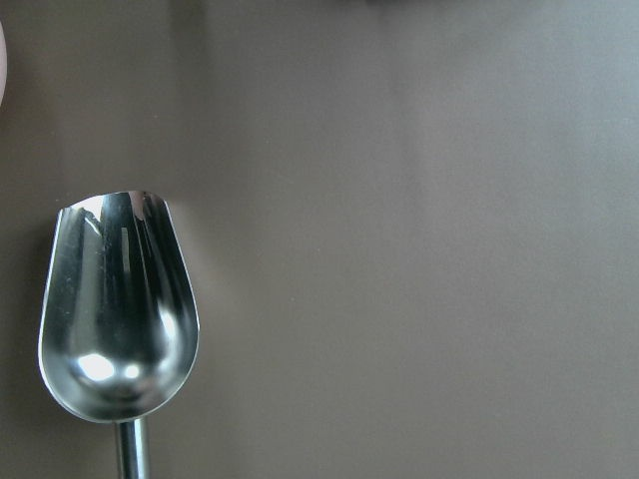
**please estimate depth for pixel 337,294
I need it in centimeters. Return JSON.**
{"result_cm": 33.6}

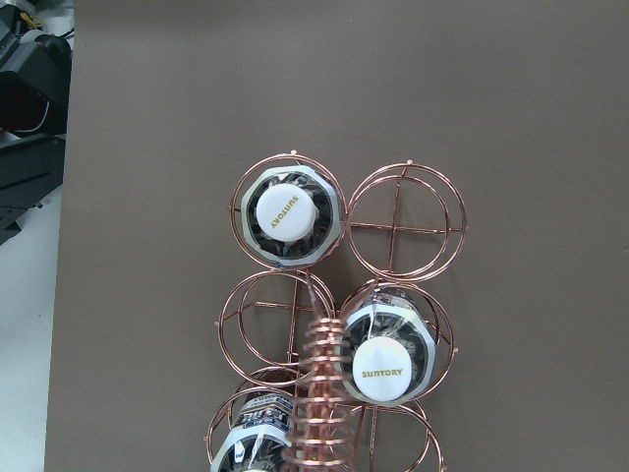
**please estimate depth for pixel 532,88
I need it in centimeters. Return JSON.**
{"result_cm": 43.5}

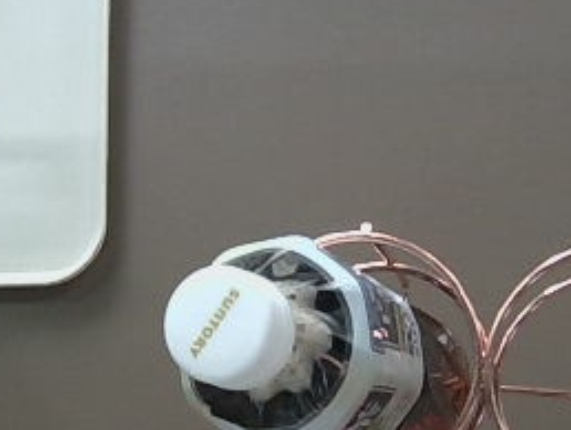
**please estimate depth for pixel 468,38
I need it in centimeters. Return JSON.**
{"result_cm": 58.9}

